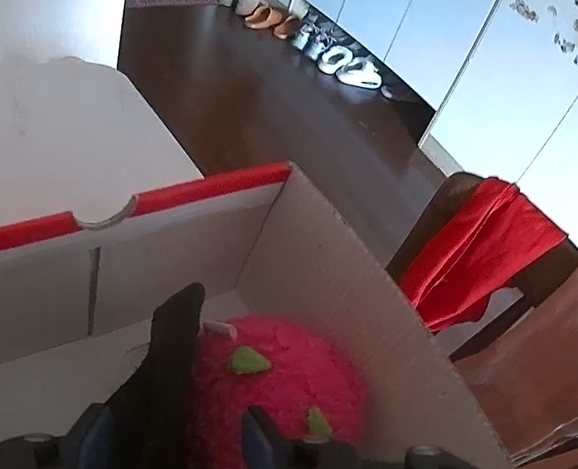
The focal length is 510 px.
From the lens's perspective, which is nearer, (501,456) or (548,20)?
(501,456)

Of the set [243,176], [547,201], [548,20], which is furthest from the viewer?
[547,201]

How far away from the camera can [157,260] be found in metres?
0.25

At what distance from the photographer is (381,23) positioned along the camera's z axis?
1984mm

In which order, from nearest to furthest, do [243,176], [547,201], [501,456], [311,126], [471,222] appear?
[501,456] < [243,176] < [471,222] < [547,201] < [311,126]

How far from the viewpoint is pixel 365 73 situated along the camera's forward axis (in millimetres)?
2129

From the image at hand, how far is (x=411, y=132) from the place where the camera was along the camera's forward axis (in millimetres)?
2076

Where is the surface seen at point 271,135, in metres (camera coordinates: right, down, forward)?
(-0.052, -0.336, 1.726)

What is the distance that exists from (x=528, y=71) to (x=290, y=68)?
3.273 ft

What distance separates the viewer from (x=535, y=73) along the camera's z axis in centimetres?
150.5

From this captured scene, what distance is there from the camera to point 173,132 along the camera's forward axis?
5.137ft

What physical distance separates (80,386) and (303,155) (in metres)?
1.51

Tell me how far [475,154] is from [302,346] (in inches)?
69.08

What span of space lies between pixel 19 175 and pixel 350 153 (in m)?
1.56

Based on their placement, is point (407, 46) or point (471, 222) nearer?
point (471, 222)

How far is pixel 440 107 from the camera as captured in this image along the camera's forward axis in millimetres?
1872

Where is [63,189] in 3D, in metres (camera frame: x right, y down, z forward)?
(-0.156, -0.034, 0.336)

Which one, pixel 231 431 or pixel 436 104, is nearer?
pixel 231 431

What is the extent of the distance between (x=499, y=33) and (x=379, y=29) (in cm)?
57.6

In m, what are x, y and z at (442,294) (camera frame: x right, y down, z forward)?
(0.165, 0.059, 0.529)

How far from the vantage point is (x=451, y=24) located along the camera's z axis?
5.643 ft

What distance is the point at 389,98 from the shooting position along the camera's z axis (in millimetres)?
2173

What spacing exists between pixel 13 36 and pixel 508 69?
4.907 feet
